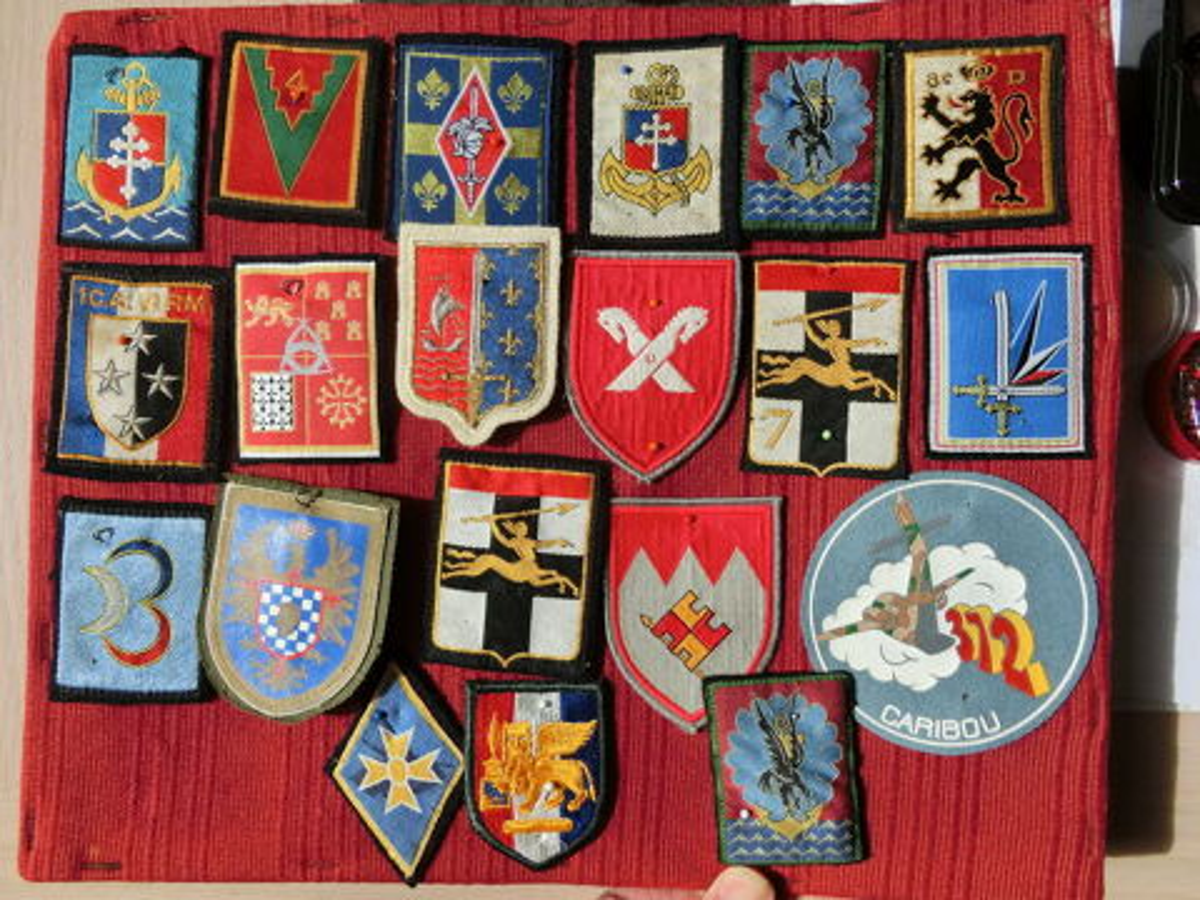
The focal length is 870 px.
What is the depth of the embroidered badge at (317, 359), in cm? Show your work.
Edge pixels: (310, 259), (310, 460)
Actual span ≈ 7.0 cm
Span in the image = 460 - 259 = 201 px
Distance = focal length * actual span / span in the image = 870 * 7.0 / 201 = 30.3 cm
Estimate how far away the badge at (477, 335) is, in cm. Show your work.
Edge pixels: (474, 224), (474, 447)
Actual span ≈ 7.8 cm
Span in the image = 447 - 224 = 223 px
Distance = focal length * actual span / span in the image = 870 * 7.8 / 223 = 30.4 cm
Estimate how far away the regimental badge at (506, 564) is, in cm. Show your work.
Edge pixels: (513, 454), (513, 672)
Actual span ≈ 7.6 cm
Span in the image = 672 - 454 = 218 px
Distance = focal length * actual span / span in the image = 870 * 7.6 / 218 = 30.3 cm
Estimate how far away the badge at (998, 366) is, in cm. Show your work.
Edge pixels: (1008, 251), (1008, 456)
Actual span ≈ 7.0 cm
Span in the image = 456 - 251 = 205 px
Distance = focal length * actual span / span in the image = 870 * 7.0 / 205 = 29.7 cm
